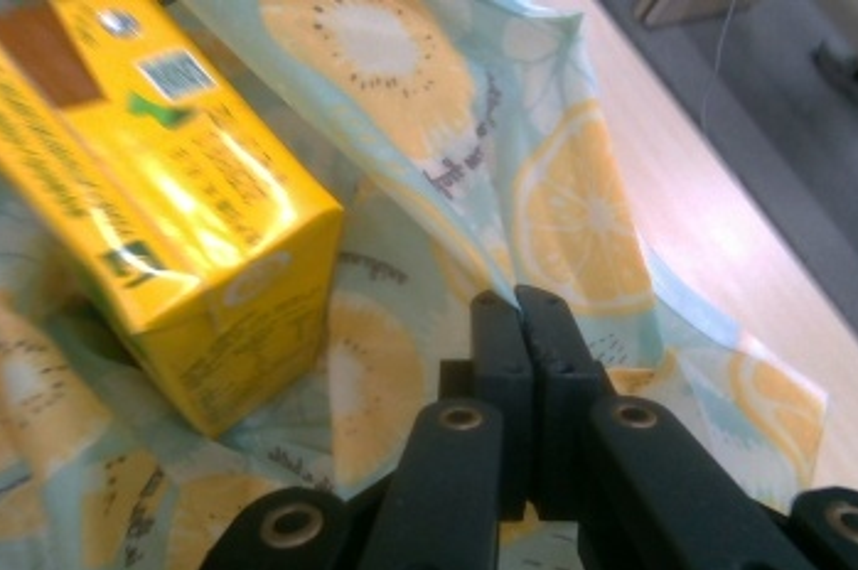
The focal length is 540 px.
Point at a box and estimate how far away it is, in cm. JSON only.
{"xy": [153, 185], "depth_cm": 9.1}
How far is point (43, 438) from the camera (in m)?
0.125
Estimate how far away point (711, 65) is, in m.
1.648
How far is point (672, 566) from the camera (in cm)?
4.9
